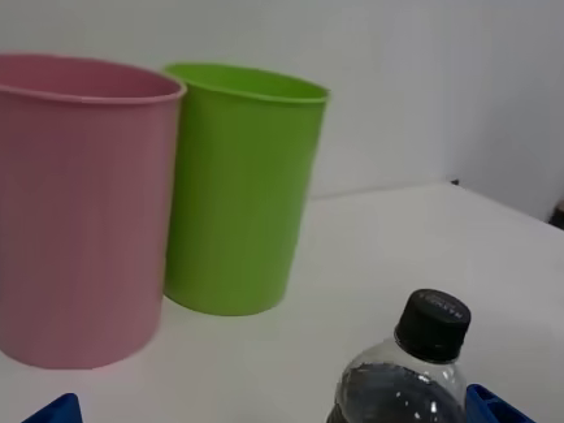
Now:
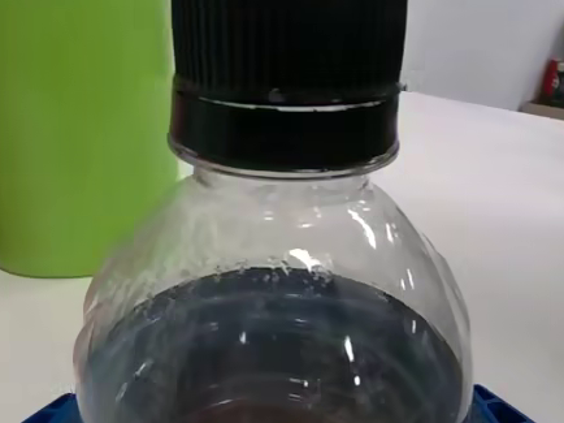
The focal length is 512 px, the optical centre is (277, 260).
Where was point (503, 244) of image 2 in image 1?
[510, 343]
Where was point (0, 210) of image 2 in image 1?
[188, 265]
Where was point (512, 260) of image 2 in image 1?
[513, 357]
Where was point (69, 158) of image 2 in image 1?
[242, 244]
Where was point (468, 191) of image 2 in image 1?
[492, 295]
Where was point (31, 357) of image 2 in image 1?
[205, 365]
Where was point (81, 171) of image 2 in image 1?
[246, 252]
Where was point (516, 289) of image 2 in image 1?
[511, 379]
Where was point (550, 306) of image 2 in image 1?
[531, 395]
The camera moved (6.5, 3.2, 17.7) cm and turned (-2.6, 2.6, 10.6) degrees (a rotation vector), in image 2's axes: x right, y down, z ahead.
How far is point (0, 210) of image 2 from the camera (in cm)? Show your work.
Same point in image 1: (188, 265)
Lens distortion: small
Corrected for the turn = (188, 265) rotated by (2.6, -2.6, -10.6) degrees = (164, 260)
Parallax in x = 164 − 0 = 164 px
Pixels from centre = 164 − 277 = -113 px
Depth = (focal length × move right − pixels from centre × move ahead) / parallax = (512 × 6.5 − (-113) × 17.7) / 164 = (3328 − (-2000.1)) / 164 = 5328.1 / 164 = 32.5 cm
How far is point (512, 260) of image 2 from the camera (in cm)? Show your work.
Same point in image 1: (513, 357)
Lens distortion: small
Corrected for the turn = (513, 357) rotated by (2.6, -2.6, -10.6) degrees = (496, 290)
Parallax in y = 290 − 260 = 30 px
Pixels from centre = 290 − 260 = 30 px
Depth = (focal length × move down − pixels from centre × move ahead) / parallax = (512 × 3.2 − 30 × 17.7) / 30 = (1638.4 − 531) / 30 = 1107.4 / 30 = 36.9 cm
